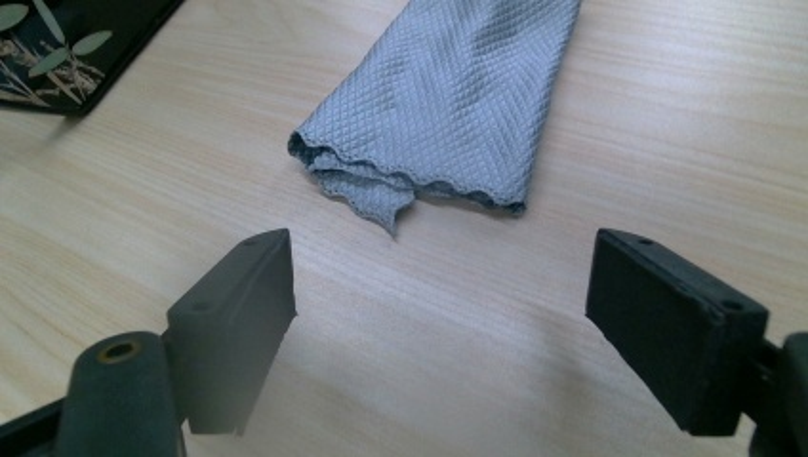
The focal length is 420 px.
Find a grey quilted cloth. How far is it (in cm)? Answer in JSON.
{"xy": [425, 126], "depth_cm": 16.1}
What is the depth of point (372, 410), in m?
0.111
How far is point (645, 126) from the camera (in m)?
0.154
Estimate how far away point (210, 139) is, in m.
0.167
